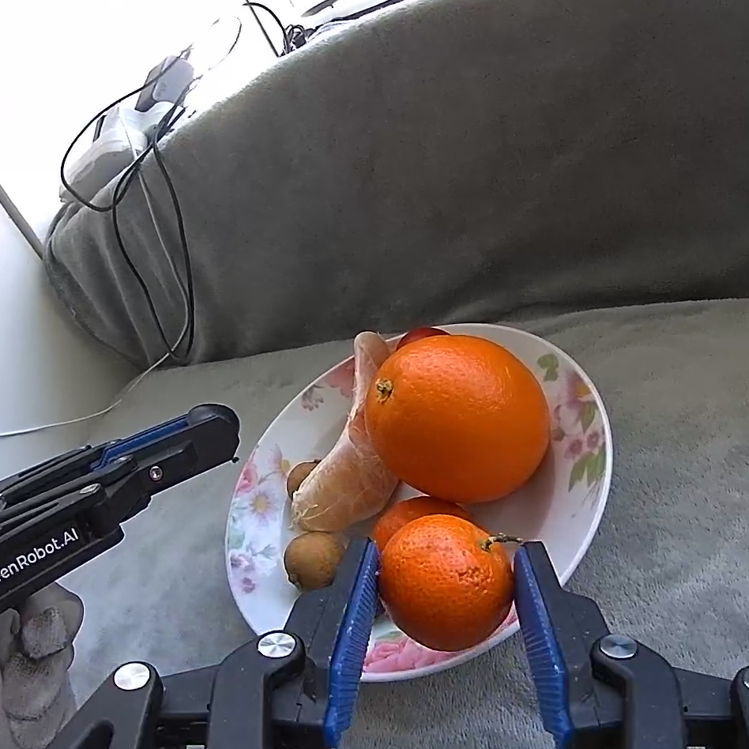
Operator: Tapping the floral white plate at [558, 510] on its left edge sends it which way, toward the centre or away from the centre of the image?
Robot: away from the centre
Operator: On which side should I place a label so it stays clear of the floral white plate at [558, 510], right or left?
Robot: left
